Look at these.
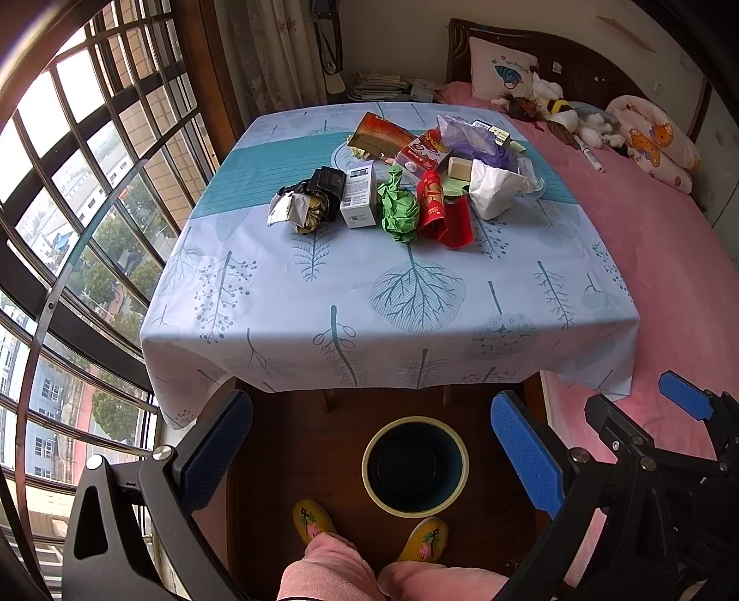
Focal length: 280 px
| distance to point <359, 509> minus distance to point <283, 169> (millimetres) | 279 |
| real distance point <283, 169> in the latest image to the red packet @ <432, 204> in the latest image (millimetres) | 279 |
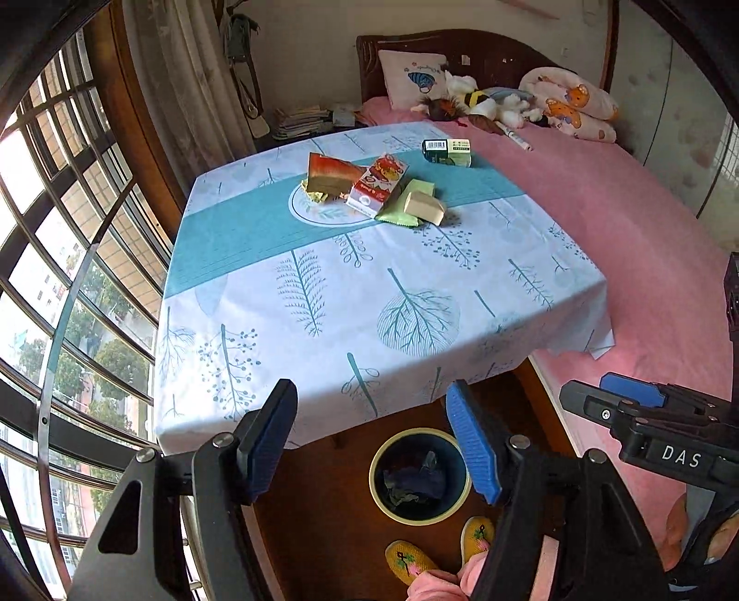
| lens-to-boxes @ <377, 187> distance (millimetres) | 392 |
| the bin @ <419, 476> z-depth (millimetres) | 697 |
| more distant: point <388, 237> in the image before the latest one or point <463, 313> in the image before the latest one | point <388, 237> in the image before the latest one |
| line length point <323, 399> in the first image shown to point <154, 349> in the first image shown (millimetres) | 608 |
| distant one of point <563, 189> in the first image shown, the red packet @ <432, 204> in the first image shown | point <563, 189> in the first image shown |
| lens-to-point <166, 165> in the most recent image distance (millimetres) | 656 |
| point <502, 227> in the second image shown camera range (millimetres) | 393 |
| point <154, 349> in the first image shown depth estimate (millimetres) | 286 |
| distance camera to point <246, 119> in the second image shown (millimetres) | 901 |
